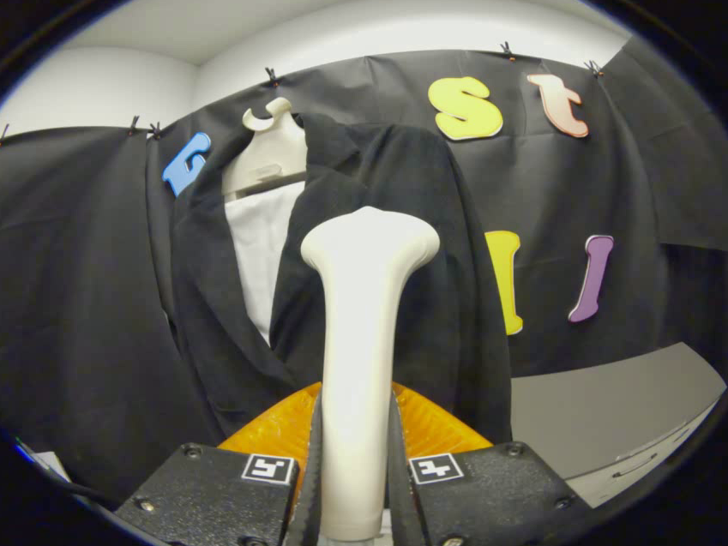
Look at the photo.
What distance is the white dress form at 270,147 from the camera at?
Depth: 29.9 centimetres.

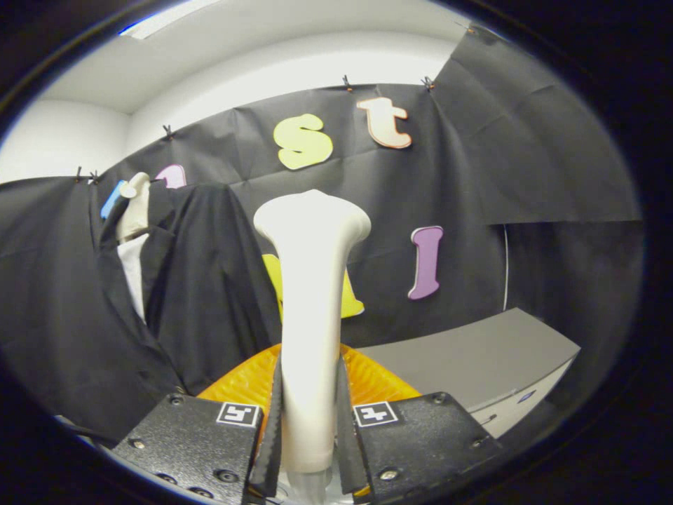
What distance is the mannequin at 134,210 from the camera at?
Depth: 30.0 centimetres.

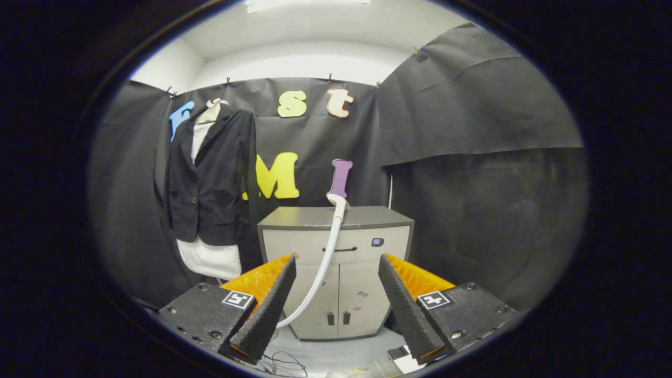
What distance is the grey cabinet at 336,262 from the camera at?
Depth: 52.3 centimetres.

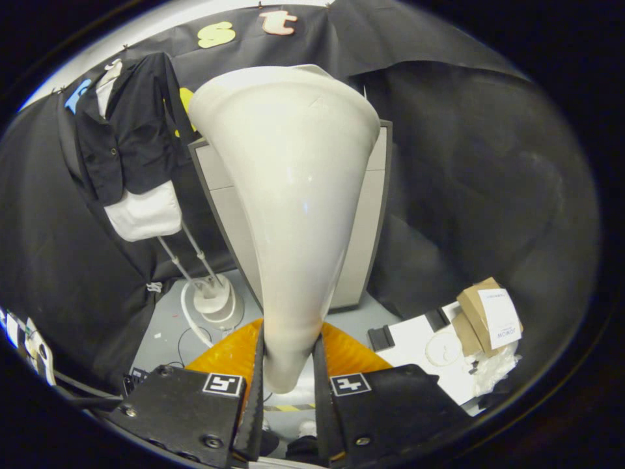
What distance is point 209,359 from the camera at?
Depth: 7.5 centimetres.

